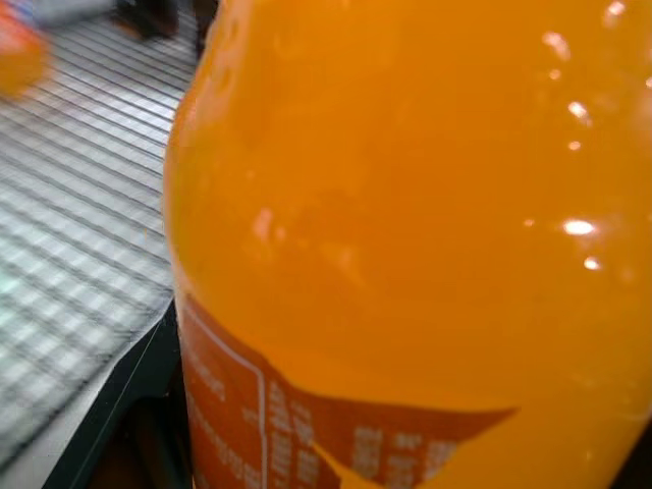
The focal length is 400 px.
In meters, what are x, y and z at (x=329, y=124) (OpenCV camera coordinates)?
(0.000, -0.014, 0.046)

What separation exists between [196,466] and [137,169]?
0.22 metres

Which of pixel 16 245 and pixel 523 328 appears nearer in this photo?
pixel 523 328

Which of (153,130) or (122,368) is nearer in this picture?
(122,368)

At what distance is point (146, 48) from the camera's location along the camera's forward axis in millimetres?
348

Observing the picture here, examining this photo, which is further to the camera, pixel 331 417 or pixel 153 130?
pixel 153 130

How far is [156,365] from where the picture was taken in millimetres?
63

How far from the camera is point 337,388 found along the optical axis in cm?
4.4

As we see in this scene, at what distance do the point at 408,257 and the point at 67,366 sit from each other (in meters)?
0.17

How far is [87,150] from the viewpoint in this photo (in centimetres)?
24.9

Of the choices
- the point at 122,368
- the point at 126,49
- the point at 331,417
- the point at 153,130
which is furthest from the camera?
the point at 126,49

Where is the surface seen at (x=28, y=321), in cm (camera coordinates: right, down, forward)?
(-12.8, 3.2, 17.1)

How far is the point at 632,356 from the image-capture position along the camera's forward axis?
0.05 meters

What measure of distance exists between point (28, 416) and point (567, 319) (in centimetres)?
17.8

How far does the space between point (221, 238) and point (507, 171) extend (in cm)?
3.5

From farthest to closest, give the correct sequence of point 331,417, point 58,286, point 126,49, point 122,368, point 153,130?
point 126,49 > point 153,130 > point 58,286 > point 122,368 > point 331,417

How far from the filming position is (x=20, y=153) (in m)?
0.24

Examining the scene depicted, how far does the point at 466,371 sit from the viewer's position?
4.5cm

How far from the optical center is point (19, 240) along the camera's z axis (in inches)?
7.86

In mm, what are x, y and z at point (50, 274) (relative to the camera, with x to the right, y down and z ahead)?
(-131, 13, 189)

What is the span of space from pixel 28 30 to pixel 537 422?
0.33m

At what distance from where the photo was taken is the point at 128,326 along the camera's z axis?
175 mm

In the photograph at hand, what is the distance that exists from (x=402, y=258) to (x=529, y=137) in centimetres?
1.9
